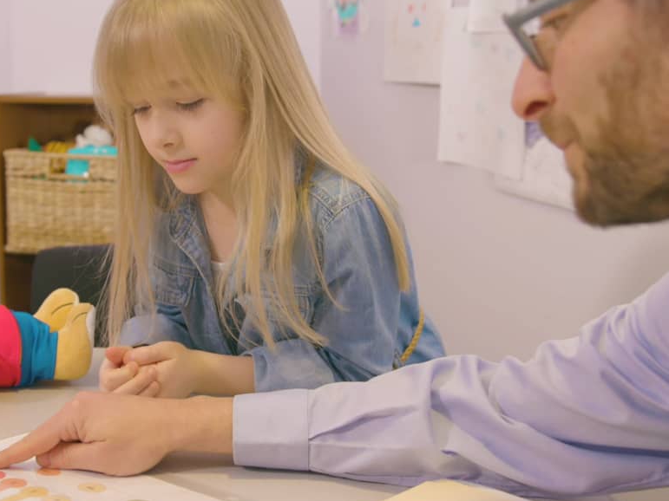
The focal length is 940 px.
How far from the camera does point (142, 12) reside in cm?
116

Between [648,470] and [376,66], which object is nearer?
[648,470]

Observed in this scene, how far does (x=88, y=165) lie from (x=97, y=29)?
695 mm

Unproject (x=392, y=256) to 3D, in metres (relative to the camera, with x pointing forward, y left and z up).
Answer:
(1.22, -0.08, -0.01)

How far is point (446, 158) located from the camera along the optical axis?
2097mm

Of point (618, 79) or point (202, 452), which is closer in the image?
point (618, 79)

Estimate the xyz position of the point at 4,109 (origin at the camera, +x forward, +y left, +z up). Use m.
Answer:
(2.78, 0.98, 0.42)

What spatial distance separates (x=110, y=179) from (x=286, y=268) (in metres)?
1.50

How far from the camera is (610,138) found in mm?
632

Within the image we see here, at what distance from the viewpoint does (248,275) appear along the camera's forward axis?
1.17m

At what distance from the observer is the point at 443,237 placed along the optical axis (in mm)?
2163

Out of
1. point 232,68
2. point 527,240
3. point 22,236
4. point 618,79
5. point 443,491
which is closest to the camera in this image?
point 618,79

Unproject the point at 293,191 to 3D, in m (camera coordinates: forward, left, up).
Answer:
(1.21, 0.05, 0.08)

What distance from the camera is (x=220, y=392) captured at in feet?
3.77

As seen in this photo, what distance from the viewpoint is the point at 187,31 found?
115 centimetres

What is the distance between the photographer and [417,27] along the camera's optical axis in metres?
2.22

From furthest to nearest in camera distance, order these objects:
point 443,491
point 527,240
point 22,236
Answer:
point 22,236 → point 527,240 → point 443,491

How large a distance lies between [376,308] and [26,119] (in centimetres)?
201

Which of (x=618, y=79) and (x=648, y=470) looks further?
(x=648, y=470)

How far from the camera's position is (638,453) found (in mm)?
846

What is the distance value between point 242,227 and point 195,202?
146mm

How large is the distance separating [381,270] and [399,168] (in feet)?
3.97

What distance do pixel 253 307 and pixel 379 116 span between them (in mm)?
1415
